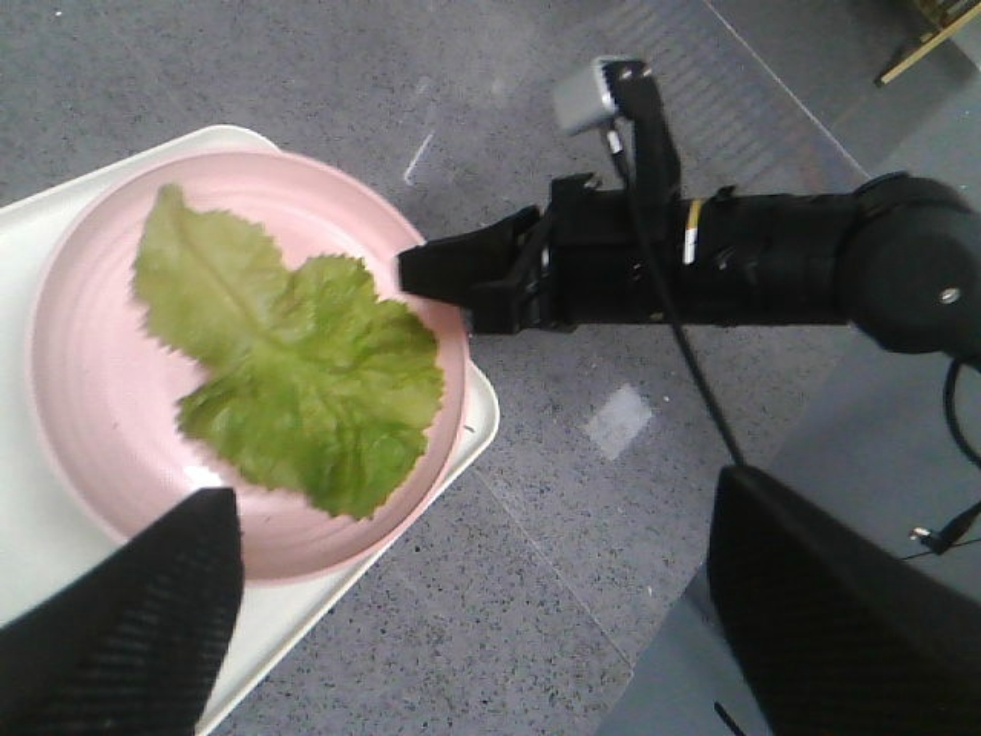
Query: On which side, left or right, of the fingers is the lettuce @ x=318, y=399?
Result: left
Query: how much distance between gripper fingers and the pink plate @ x=108, y=387
I need it in centimetres.
Result: 29.2 cm
Query: Teleop check — nudging the hand 16 cm forward, would it still be short of the lettuce @ x=318, y=399?
Result: yes
